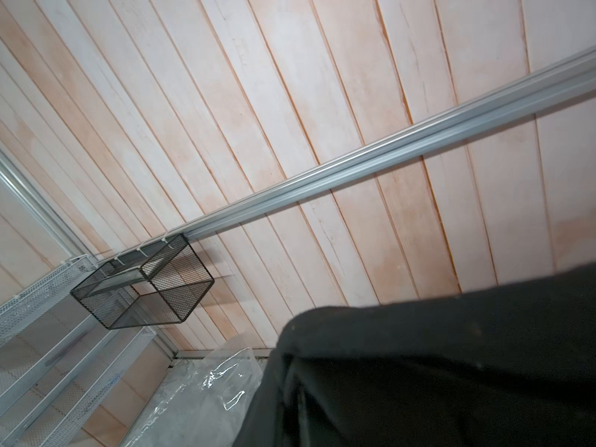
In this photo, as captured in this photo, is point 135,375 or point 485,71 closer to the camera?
point 485,71

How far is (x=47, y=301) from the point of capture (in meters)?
0.600

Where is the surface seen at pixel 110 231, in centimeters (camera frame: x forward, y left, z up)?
(66.6, 51.1, -2.1)

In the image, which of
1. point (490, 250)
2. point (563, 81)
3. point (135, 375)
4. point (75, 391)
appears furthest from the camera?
point (135, 375)

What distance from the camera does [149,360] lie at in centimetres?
80.6

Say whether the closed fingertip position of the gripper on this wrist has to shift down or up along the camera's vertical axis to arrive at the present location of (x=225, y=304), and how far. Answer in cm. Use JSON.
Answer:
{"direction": "down", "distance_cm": 15.4}

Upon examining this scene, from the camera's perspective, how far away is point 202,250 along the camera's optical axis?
0.599 meters

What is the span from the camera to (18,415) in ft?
1.757

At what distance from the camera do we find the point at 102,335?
0.684 metres

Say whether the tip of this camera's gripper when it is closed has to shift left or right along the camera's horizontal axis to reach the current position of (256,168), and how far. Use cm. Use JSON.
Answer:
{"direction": "left", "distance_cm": 7.2}

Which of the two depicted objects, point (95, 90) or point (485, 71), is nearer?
point (485, 71)

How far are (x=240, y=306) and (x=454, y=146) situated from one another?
57.3cm

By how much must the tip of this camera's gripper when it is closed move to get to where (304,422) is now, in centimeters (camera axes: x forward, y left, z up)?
(-3.4, -0.4, 0.4)

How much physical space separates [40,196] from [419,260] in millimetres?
951

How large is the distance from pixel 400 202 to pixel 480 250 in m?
0.136

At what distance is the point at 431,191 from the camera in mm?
372

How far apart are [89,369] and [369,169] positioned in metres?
0.835

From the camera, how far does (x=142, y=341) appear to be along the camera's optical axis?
74.5 centimetres

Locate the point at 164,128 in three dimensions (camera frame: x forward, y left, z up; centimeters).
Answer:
(46.0, 25.0, 16.7)

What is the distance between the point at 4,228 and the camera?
0.599 metres

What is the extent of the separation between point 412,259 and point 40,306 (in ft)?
2.771

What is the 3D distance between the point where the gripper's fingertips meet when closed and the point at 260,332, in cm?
64.9

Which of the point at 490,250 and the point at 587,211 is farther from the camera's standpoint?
the point at 490,250

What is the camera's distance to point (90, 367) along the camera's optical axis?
25.61 inches

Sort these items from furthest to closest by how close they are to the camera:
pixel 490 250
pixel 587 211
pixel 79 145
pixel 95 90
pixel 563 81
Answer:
pixel 79 145 > pixel 95 90 > pixel 490 250 > pixel 587 211 > pixel 563 81

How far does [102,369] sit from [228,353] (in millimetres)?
332

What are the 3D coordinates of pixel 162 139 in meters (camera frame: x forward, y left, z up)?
(0.472, 0.260, 0.151)
